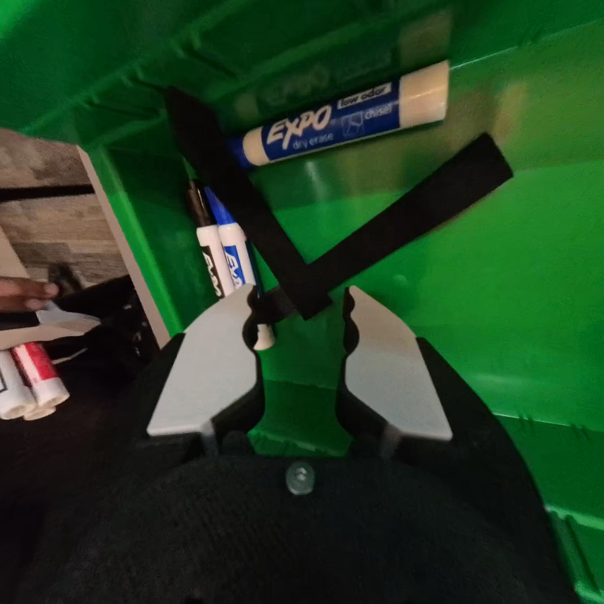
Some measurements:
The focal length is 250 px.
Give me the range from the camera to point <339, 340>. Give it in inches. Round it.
~7 in.
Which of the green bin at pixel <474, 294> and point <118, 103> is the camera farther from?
The green bin at pixel <474, 294>.
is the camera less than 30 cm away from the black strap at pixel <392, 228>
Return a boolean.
True
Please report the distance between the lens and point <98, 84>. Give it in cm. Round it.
~8 cm.
